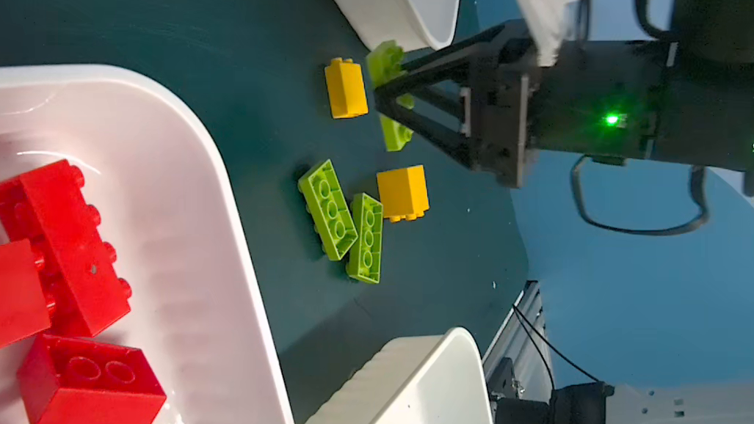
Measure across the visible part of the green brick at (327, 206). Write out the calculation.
Actual span ≈ 6.4 cm
Edge pixels: (312, 169), (346, 251)
Apparent span = √((346 − 312)² + (251 − 169)²) = 89 px
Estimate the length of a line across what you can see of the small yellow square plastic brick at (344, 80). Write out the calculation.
Actual span ≈ 4.4 cm
Edge pixels: (341, 58), (350, 117)
Apparent span = √((350 − 341)² + (117 − 58)²) = 60 px
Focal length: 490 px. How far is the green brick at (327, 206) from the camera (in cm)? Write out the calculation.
Depth = focal length × actual span / apparent span = 490 × 6.4 / 89 = 35.2 cm
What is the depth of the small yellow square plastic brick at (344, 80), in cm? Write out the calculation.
Depth = focal length × actual span / apparent span = 490 × 4.4 / 60 = 35.9 cm
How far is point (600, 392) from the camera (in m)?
0.50
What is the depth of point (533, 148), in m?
0.27
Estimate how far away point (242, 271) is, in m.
0.21
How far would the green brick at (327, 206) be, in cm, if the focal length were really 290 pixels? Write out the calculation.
Depth = focal length × actual span / apparent span = 290 × 6.4 / 89 = 20.9 cm
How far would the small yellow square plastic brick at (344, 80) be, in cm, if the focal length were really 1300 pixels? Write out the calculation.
Depth = focal length × actual span / apparent span = 1300 × 4.4 / 60 = 95.3 cm
